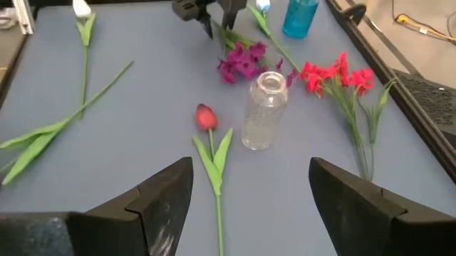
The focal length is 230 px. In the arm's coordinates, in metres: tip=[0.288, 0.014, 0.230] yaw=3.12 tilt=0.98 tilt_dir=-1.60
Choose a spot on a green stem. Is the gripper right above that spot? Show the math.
Green stem: at (217, 196)
Spot straight below the gripper: (235, 248)
Offset right in the image ≈ -0.026 m
Offset up in the image ≈ 0.067 m
Image right, in the arm's axes = (cos(yaw), sin(yaw)) = (cos(3.12), sin(3.12)) = (-1.000, 0.022)
Image up, in the arm's axes = (-sin(yaw), cos(yaw)) = (-0.022, -1.000)
Move = offset right × image right + offset up × image up = -0.026 × (-1.000, 0.022) + 0.067 × (-0.022, -1.000) = (0.025, -0.068) m
New position = tip + move = (0.288, 0.014) + (0.025, -0.068) = (0.313, -0.054) m
Distance to move = √(0.025² + (-0.068)²) = 0.072 m
Lined up (within 0.02 m)? 0.072 ≥ 0.02, so no
